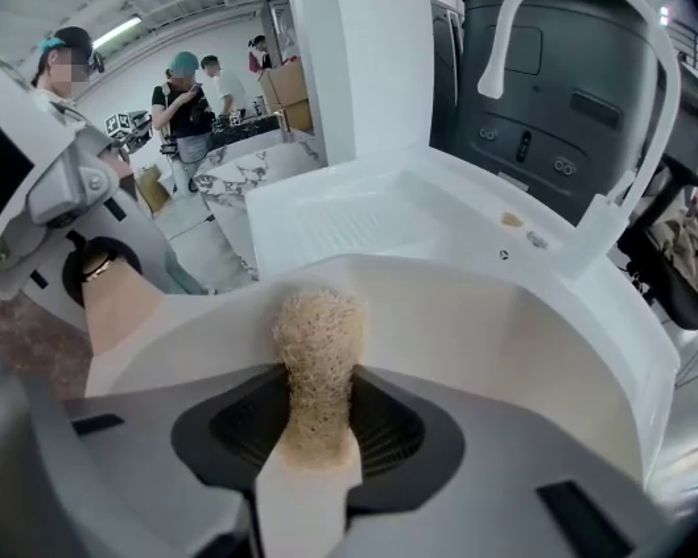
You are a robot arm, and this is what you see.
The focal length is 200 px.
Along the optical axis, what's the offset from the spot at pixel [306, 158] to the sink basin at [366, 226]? Around -29.2 cm
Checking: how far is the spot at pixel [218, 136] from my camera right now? Around 97.2 cm
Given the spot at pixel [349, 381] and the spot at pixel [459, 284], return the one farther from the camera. The spot at pixel [459, 284]
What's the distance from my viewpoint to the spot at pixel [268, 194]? Around 35.6 cm
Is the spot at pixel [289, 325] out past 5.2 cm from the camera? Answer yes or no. Yes
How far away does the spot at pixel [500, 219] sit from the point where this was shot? Around 29.4 cm
